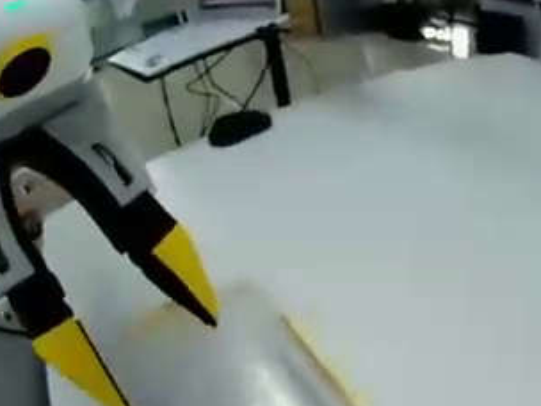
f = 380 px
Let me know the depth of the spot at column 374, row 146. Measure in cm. Depth: 46.9 centimetres.
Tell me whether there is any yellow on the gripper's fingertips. Yes, there is.
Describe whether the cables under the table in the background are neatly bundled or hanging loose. The cables are hanging loose.
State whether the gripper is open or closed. It is open.
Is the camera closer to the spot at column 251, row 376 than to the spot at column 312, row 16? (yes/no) yes
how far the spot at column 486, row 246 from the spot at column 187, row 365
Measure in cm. My estimate is 27.1 centimetres.
